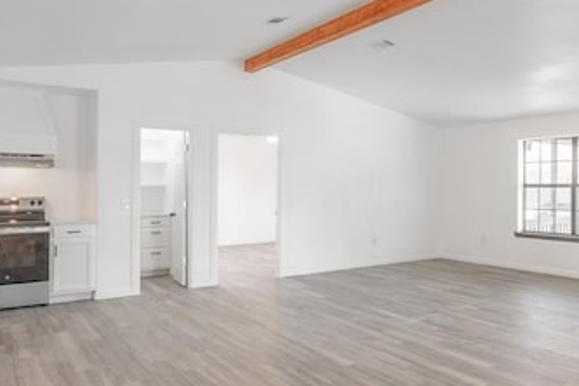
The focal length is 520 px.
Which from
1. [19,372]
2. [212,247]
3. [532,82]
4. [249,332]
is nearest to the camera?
[19,372]

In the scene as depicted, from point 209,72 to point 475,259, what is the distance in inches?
206

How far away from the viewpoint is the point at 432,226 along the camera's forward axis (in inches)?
367

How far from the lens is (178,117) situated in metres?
7.01

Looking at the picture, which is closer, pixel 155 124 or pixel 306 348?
pixel 306 348

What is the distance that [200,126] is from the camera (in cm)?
714

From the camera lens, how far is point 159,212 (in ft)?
28.3

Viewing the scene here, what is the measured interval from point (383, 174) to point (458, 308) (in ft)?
11.8

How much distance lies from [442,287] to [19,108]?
549 cm

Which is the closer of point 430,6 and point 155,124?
point 430,6

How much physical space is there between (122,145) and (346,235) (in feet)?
11.7

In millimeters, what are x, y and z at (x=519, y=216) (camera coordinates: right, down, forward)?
(3667, 379, 7846)

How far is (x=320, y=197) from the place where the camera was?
26.5ft

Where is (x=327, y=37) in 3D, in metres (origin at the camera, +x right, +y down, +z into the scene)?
(0.43, -1.64, 5.47)

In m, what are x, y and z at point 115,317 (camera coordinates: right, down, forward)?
(-1.71, 1.26, 5.77)

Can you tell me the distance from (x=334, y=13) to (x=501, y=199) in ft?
15.2

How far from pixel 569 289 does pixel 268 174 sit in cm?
737

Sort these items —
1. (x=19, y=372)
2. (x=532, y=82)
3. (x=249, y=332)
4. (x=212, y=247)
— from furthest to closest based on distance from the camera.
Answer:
1. (x=212, y=247)
2. (x=532, y=82)
3. (x=249, y=332)
4. (x=19, y=372)

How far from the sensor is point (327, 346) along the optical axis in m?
4.42

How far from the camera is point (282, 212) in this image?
775 cm

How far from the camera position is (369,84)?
7.48 meters

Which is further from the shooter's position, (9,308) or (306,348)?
(9,308)

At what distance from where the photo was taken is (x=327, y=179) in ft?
26.8
